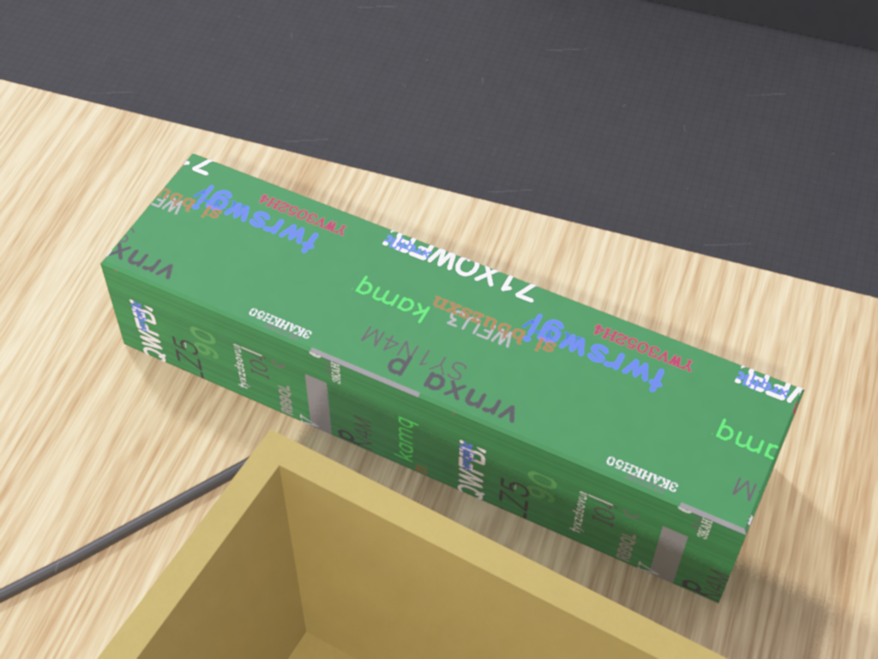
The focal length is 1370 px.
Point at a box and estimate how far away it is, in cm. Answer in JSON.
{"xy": [455, 371], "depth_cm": 34.1}
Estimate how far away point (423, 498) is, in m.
0.362
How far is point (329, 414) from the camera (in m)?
0.364
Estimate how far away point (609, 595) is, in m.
0.346
